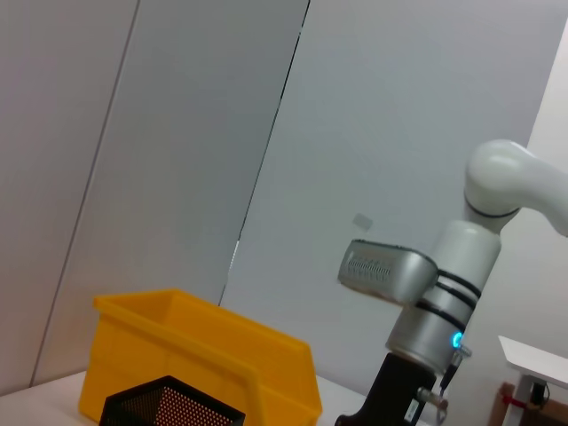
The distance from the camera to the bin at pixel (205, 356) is 18.8 in.
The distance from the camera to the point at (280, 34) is 32.7 in.
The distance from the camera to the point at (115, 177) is 23.0 in.
